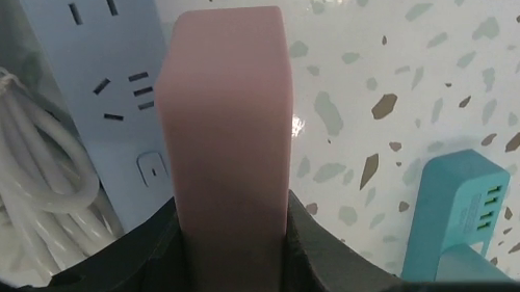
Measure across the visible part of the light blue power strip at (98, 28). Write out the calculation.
Real size ≈ 4.4 cm
Endpoints: (44, 53), (154, 3)
Size in the image = √((154 - 44)² + (53 - 3)²) = 121 px
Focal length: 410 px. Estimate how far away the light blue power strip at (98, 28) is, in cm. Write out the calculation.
Depth = focal length × real size / size in the image = 410 × 4.4 / 121 = 14.9 cm
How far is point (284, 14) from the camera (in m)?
0.200
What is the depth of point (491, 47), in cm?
26.0
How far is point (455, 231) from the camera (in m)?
0.278
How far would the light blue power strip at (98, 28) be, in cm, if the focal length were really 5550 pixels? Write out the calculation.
Depth = focal length × real size / size in the image = 5550 × 4.4 / 121 = 201.8 cm
